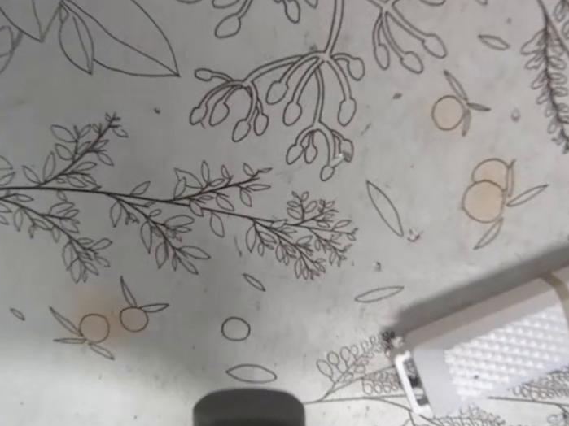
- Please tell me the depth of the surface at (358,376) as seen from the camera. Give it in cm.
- 13.2 centimetres.
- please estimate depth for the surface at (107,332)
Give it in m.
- 0.121 metres.
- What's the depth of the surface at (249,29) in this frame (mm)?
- 107 millimetres.
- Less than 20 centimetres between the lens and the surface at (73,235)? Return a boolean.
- True
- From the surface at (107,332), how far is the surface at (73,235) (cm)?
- 2.2 centimetres.
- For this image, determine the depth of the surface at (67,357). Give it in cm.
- 12.2 centimetres.
